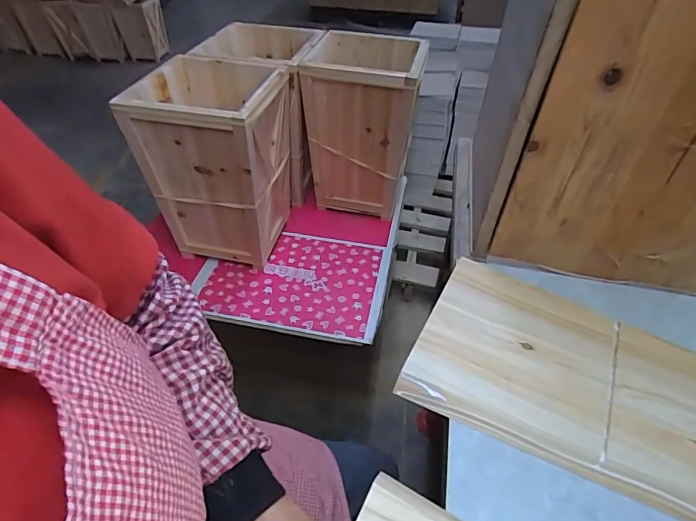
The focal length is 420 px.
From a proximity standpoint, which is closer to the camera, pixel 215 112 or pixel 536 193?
pixel 536 193

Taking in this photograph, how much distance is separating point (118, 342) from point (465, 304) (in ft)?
1.324

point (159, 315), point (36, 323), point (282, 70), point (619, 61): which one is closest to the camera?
point (36, 323)

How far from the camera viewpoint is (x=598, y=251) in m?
0.560

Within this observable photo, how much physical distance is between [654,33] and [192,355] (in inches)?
19.73

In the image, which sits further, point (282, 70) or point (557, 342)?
point (282, 70)

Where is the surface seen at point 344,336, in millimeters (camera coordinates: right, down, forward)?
(-8, 151, 837)

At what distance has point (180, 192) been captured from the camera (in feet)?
2.754

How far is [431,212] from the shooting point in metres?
1.653

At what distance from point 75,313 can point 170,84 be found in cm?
85.6

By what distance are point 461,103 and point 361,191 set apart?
2.793ft

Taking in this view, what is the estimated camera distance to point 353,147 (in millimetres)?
973

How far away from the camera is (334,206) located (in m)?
1.120

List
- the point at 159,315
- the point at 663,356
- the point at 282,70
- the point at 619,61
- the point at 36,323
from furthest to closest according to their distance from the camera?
the point at 282,70 → the point at 663,356 → the point at 619,61 → the point at 159,315 → the point at 36,323

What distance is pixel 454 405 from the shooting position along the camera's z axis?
1.420 feet

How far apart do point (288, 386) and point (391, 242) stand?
0.556 metres

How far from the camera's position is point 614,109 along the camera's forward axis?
436mm

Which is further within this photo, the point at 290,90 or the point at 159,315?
the point at 290,90

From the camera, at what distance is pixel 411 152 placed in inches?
63.05

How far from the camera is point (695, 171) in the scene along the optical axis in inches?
18.13

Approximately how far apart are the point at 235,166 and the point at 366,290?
38.0 cm

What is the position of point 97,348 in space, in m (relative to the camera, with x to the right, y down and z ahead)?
(-0.114, 0.040, 0.191)

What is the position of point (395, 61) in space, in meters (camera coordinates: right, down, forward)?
(0.116, -0.484, 1.017)
